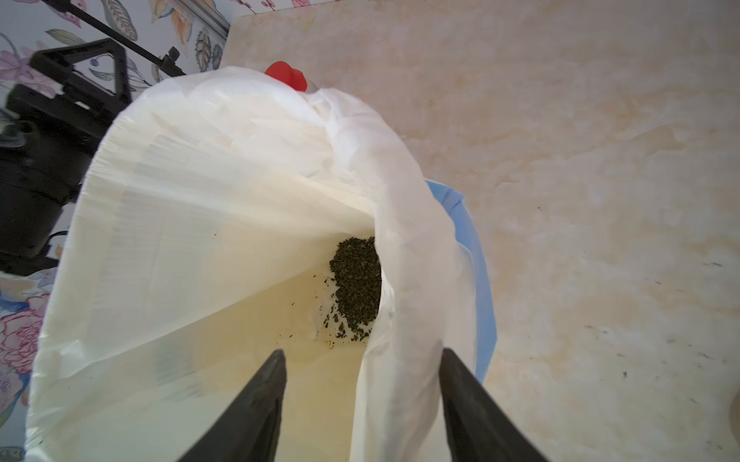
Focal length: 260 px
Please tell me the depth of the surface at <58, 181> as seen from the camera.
20.7 cm
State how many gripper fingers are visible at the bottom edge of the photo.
Two gripper fingers are visible.
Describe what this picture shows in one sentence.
A gripper's dark fingers are at an open, whitish bag with a small heap of dark, dried flakes inside, on a beige marbled surface beside black equipment and a floral-patterned backdrop.
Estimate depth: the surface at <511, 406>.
30.7 cm
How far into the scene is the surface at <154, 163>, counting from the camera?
17.4 cm
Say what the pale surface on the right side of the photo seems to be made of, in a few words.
Stone or stone-look tile
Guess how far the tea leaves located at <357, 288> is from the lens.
35.8 cm
